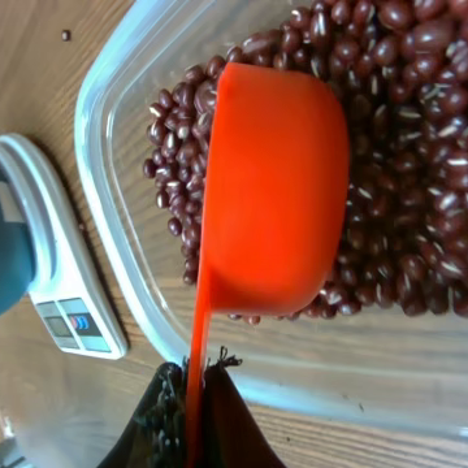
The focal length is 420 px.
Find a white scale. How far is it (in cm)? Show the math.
Location: (66, 291)
Endpoints: (2, 135), (93, 356)
Apparent size = √((93 - 2)² + (356 - 135)²) = 239 px
True size ≈ 21.5 cm
Distance = focal length · true size / apparent size = 420 · 21.5 / 239 = 37.8 cm
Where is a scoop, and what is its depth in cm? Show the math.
Location: (277, 167)
Endpoints: (201, 263), (325, 277)
Apparent size = √((325 - 201)² + (277 - 263)²) = 125 px
True size ≈ 2.8 cm
Distance = focal length · true size / apparent size = 420 · 2.8 / 125 = 9.4 cm
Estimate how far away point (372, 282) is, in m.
0.125
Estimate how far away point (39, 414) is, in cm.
74.2
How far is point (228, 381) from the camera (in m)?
0.083
